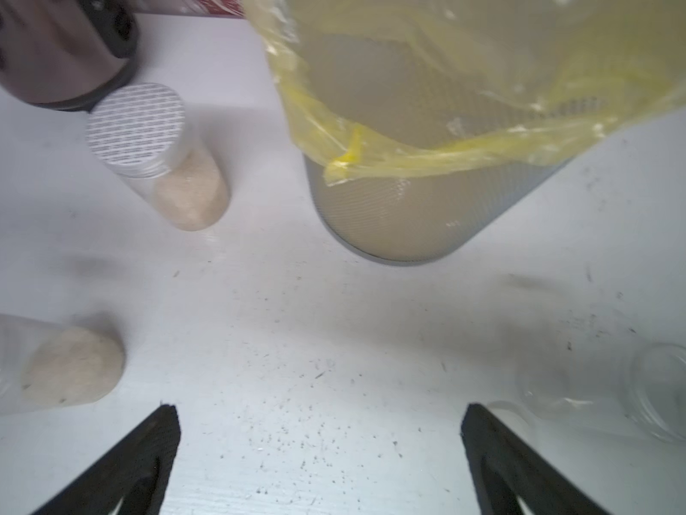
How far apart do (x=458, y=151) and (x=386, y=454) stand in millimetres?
247

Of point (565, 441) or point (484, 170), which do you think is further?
point (565, 441)

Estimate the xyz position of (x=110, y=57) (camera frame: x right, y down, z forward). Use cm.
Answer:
(-30.1, -24.1, 34.6)

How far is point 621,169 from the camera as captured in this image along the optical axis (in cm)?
38.8

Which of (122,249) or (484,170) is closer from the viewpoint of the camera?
(484,170)

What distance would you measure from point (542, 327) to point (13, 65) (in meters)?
0.638

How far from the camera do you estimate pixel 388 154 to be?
0.507 feet

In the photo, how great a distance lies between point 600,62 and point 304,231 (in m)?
0.279

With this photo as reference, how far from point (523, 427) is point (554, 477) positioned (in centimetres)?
26.1

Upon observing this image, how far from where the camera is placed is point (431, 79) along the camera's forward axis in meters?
0.109

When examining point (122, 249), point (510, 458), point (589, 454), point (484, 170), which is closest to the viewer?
point (510, 458)

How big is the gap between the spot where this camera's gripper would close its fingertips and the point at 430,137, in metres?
0.120

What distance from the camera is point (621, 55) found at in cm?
8.6

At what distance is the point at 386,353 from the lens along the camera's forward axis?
296 millimetres

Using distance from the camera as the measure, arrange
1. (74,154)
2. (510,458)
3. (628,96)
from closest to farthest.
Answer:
(510,458) → (628,96) → (74,154)

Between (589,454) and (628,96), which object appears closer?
(628,96)

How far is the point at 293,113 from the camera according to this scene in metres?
0.172

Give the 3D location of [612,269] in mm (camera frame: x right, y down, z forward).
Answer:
(293, 12, 341)

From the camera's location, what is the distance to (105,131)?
0.736ft

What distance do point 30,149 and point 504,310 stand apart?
2.051ft

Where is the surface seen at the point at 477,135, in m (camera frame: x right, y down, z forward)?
(0.055, -0.048, 0.125)

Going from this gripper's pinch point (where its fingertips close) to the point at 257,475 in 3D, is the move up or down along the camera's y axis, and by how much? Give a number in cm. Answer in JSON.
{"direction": "down", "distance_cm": 13.1}

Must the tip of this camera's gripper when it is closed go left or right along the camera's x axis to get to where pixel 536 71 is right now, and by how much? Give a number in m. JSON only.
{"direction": "right", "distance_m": 0.064}

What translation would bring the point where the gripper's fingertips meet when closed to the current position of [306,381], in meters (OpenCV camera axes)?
(-0.029, 0.063, 0.187)

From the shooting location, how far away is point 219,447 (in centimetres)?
25.8

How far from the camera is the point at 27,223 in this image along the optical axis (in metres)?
0.321

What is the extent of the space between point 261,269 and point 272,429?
0.489ft
